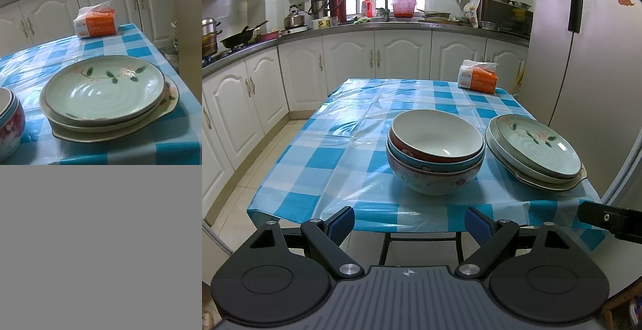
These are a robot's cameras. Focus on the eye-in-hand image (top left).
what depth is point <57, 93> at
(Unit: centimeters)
I'd estimate 31.6 centimeters.

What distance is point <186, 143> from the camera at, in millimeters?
It's 232 millimeters away.

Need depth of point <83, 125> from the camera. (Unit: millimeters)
244 millimeters.

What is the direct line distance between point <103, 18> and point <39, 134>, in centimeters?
Around 42.2 centimeters, point to point.

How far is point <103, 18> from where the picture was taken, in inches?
It's about 24.3 inches away.

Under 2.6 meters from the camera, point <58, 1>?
Yep.

